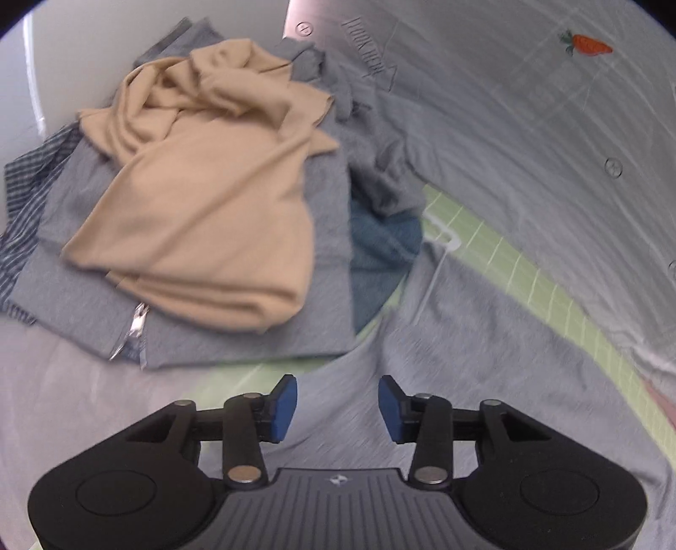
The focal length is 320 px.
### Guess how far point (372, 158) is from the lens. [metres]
Roughly 0.311 m.

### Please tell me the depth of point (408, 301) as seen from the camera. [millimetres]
Roughly 312 mm.

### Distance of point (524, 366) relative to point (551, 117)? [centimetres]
Roughly 33.7 cm.

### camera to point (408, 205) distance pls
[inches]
Roughly 14.2 in.

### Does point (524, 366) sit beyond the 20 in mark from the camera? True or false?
False.

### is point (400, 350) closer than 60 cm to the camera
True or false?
True.

